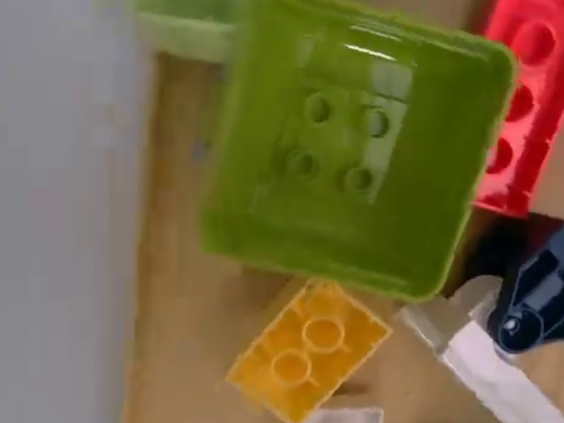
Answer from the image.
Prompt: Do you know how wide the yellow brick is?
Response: 3 centimeters

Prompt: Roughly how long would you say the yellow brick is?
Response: 5 centimeters

